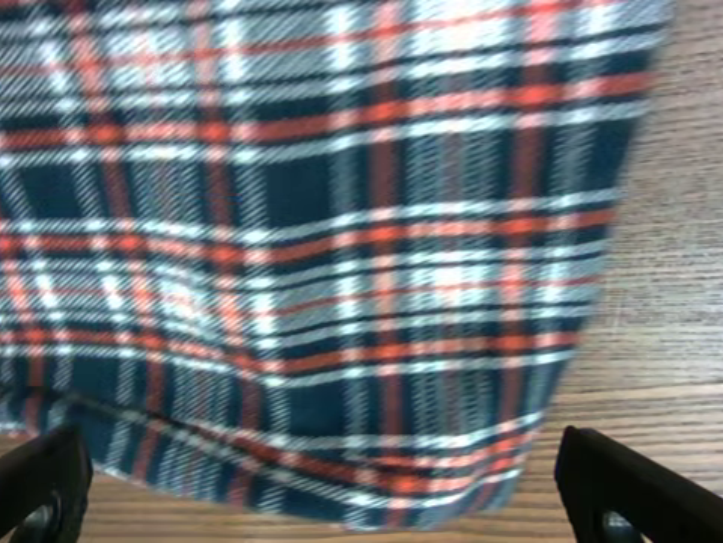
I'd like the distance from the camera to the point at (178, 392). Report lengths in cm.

approximately 18.0 cm

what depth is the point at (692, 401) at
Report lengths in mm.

approximately 164 mm

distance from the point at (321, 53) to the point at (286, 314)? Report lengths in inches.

approximately 3.1 in

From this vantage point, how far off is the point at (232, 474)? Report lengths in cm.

approximately 16.9 cm

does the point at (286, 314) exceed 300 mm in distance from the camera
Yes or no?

no

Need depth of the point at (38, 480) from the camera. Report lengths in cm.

approximately 7.5 cm

